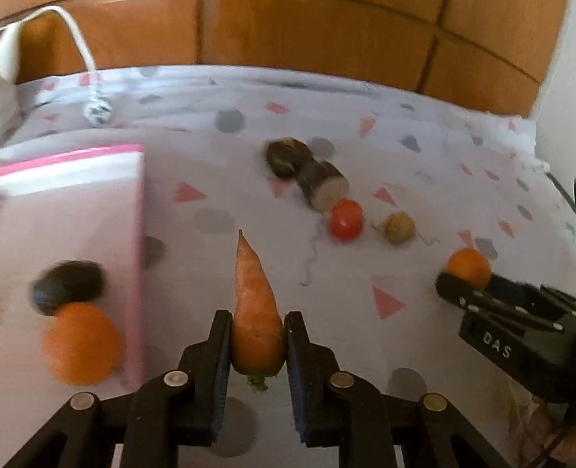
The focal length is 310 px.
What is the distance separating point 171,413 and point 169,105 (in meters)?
0.358

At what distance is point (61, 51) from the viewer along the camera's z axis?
30.6 cm

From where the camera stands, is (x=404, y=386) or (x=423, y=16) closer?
(x=404, y=386)

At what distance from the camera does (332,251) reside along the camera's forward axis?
219 mm

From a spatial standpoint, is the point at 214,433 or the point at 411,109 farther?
the point at 411,109

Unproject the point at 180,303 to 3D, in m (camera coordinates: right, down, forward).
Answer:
(-0.061, 0.040, 0.165)

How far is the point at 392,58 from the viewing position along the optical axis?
44.0 cm

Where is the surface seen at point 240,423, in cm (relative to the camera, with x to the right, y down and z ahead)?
(-2.1, 9.0, 12.6)

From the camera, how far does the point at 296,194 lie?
0.850 ft

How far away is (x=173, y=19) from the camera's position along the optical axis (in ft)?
1.096

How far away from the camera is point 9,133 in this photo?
262mm

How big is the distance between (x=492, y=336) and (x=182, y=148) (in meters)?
0.279

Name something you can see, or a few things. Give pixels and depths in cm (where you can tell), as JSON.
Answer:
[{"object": "carrot", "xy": [254, 310], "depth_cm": 11.2}, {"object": "dark fruit", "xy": [68, 287], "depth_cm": 12.2}, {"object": "pink tray", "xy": [139, 240]}]

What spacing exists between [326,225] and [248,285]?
12.8 centimetres

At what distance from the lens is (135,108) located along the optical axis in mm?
323

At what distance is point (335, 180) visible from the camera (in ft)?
0.766

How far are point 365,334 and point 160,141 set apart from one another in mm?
239

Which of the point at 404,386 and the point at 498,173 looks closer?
the point at 404,386
